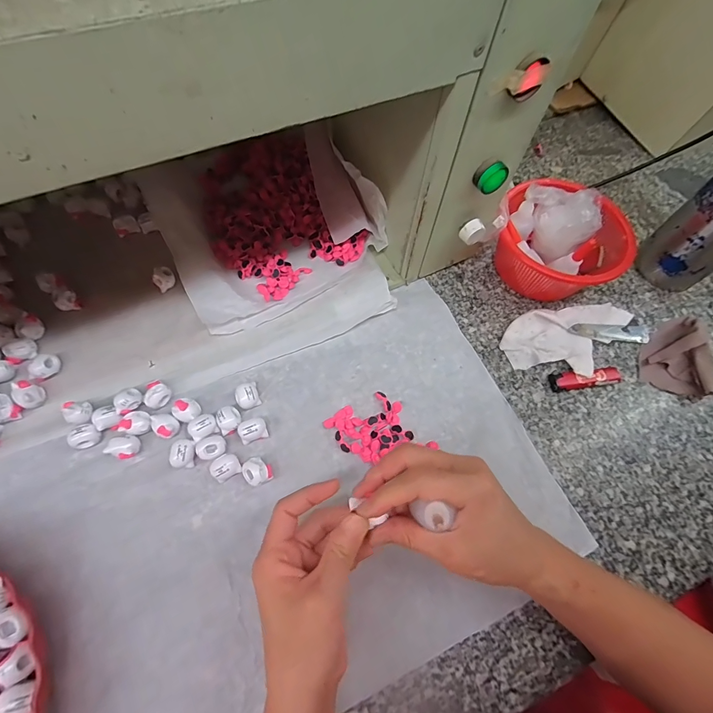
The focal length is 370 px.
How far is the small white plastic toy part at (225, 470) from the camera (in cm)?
34.1
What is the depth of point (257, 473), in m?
0.332
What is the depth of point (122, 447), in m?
0.334
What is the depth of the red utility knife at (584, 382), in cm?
40.6
